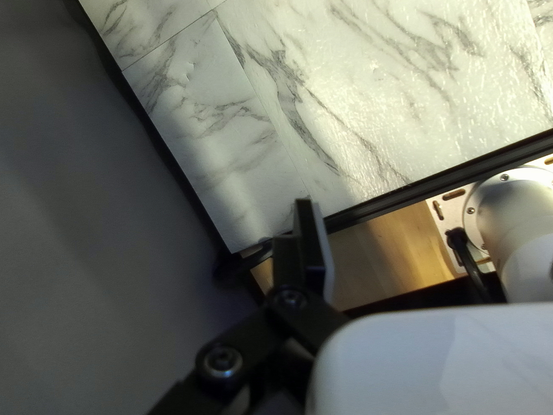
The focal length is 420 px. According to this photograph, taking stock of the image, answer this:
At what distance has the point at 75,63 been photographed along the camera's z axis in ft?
1.833

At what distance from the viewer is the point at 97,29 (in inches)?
22.70

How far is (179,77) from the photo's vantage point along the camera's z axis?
0.579 metres

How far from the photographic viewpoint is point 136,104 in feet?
2.004

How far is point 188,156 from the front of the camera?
2.040 ft

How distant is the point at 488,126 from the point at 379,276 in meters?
0.250

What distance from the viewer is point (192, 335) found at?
0.568 metres

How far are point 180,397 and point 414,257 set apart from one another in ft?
1.883

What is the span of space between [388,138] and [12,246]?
0.436 metres

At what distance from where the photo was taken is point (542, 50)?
1.590 feet

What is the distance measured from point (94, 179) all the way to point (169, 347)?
0.731ft

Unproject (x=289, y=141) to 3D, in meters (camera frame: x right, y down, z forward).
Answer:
(0.017, -0.088, 0.583)

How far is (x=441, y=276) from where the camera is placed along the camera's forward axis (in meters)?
0.622

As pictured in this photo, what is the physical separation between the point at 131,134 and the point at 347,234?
0.338m

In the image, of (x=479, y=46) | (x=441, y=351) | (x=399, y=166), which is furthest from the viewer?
(x=399, y=166)

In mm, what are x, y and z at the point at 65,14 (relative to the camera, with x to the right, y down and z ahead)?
(-281, -257, 573)

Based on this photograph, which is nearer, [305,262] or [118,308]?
[305,262]

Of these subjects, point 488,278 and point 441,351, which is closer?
point 441,351

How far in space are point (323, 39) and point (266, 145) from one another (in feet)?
0.493

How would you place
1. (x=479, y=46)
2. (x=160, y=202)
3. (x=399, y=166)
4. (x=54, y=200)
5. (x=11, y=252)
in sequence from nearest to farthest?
(x=11, y=252) < (x=54, y=200) < (x=479, y=46) < (x=399, y=166) < (x=160, y=202)

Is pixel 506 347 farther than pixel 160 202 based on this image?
No

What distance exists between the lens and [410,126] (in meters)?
0.544

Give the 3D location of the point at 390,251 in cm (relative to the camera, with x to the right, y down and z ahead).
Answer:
(16.2, 6.3, 62.5)
